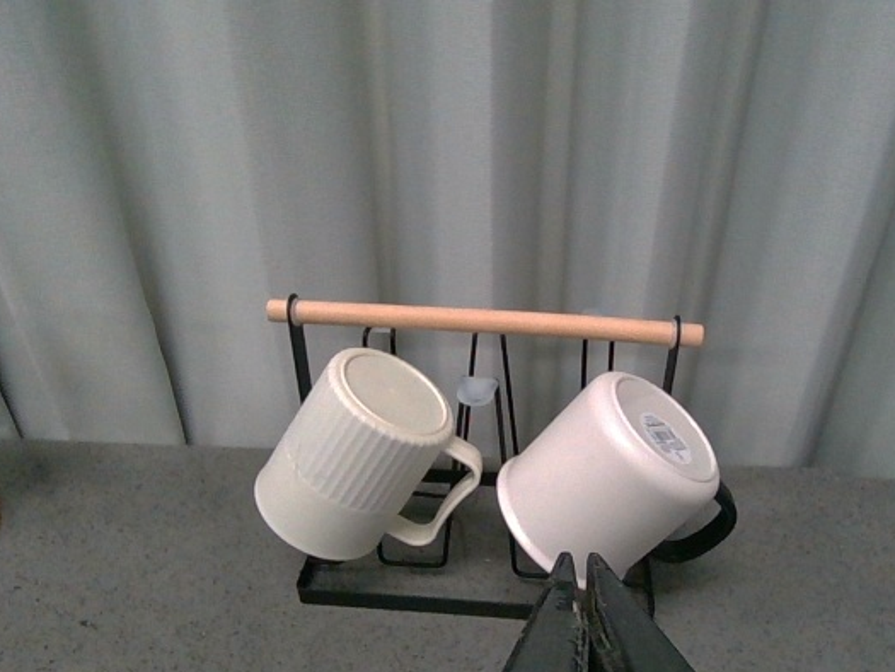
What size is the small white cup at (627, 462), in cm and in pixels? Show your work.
True size ≈ 11.7 cm
Edge pixels: (530, 556), (683, 410)
Size in the image = √((683 - 530)² + (556 - 410)²) = 211 px
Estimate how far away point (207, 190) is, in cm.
46.7
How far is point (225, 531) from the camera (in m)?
0.497
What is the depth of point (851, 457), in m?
0.609
